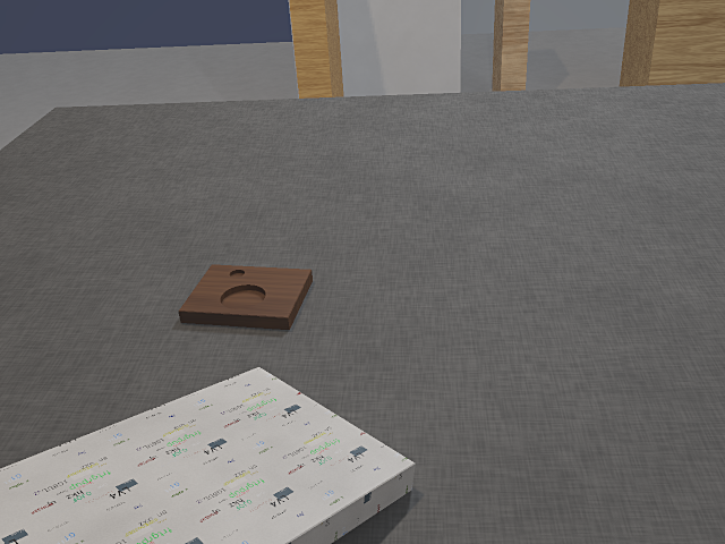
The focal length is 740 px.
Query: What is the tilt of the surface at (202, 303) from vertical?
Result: 90 degrees.
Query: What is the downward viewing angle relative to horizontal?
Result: 31 degrees.
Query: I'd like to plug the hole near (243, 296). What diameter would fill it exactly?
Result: 3 centimeters.
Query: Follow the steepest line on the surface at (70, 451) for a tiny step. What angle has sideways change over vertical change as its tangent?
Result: 78 degrees.
